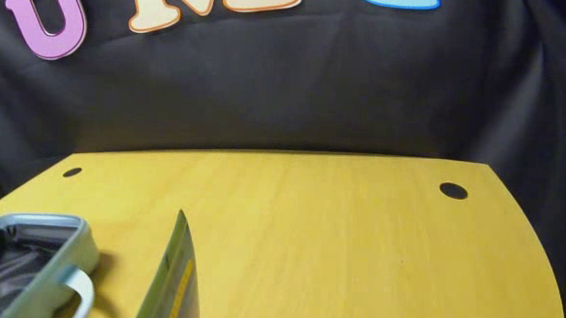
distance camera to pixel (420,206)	50.0 centimetres
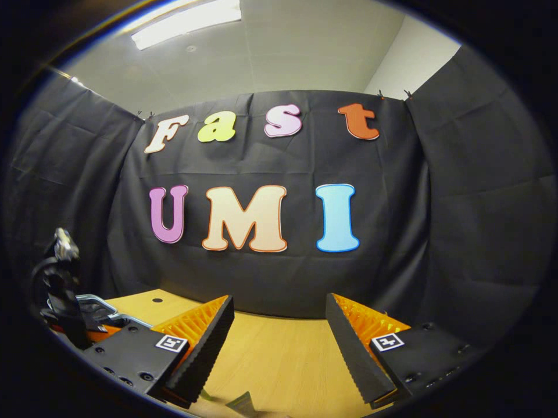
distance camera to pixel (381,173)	72.7 centimetres
